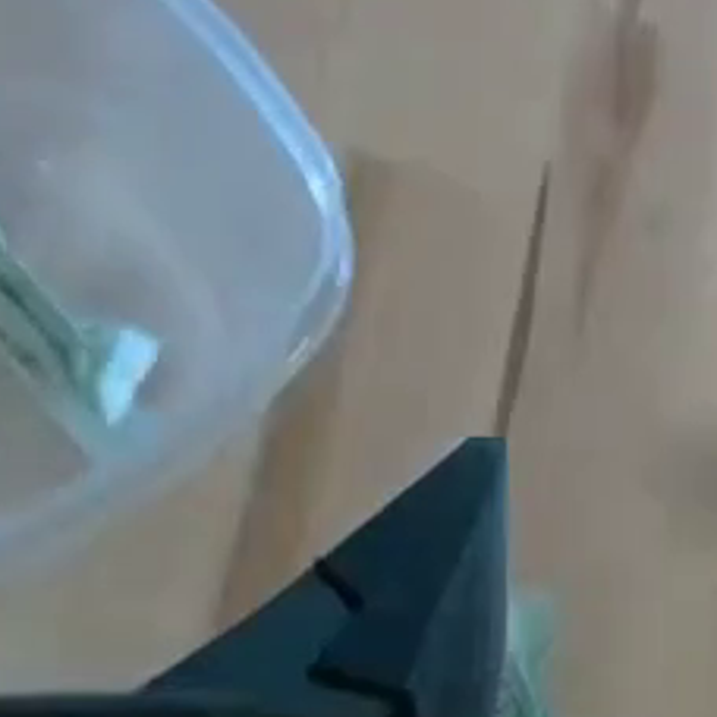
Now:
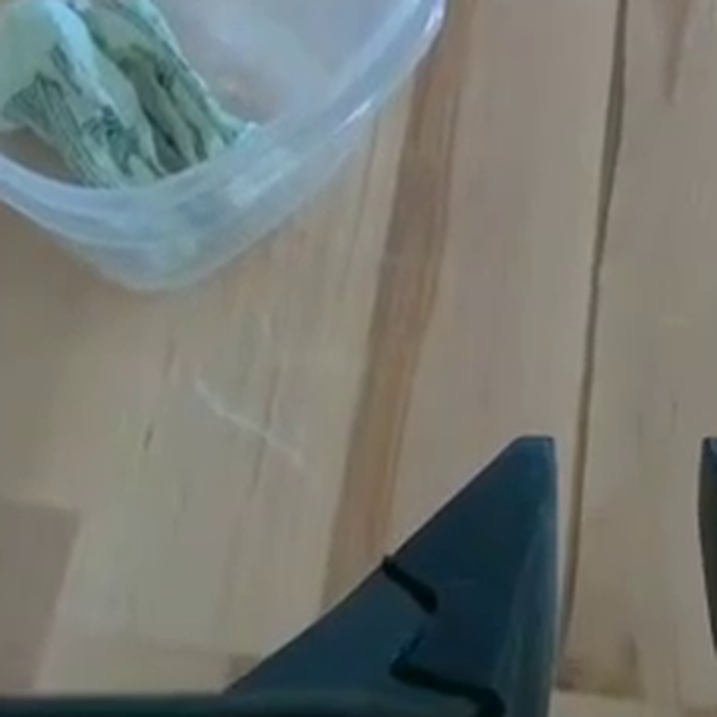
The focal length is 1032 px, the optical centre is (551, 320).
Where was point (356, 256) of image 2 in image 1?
[217, 500]
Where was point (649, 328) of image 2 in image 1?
[530, 596]
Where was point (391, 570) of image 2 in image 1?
on the gripper
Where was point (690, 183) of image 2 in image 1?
[589, 430]
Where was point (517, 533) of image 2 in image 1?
on the gripper
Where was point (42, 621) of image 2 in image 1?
out of view
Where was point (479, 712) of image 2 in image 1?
on the gripper
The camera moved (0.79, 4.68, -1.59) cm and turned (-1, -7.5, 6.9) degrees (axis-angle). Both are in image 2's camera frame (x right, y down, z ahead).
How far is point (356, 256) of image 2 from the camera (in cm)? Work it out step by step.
In image 1: (217, 500)
Lens distortion: small
With the camera's turn undone = (217, 500) rotated by (1, 7.5, -6.9) degrees = (383, 506)
Disparity in y = 506 - 256 = 250 px
Pixels from centre = 506 - 320 = 186 px
Depth = (focal length * move down - pixels from centre * move ahead) / disparity = (1032 * 4.68 - 186 * (-1.59)) / 250 = (4829.76 - (-295.74)) / 250 = 5125.5 / 250 = 20.5 cm
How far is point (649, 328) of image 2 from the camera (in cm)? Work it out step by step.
In image 1: (530, 596)
Lens distortion: small
With the camera's turn undone = (530, 596) rotated by (1, 7.5, -6.9) degrees = (698, 571)
Disparity in y = 571 - 328 = 243 px
Pixels from centre = 571 - 320 = 251 px
Depth = (focal length * move down - pixels from centre * move ahead) / disparity = (1032 * 4.68 - 251 * (-1.59)) / 243 = (4829.76 - (-399.09)) / 243 = 5228.85 / 243 = 21.5 cm
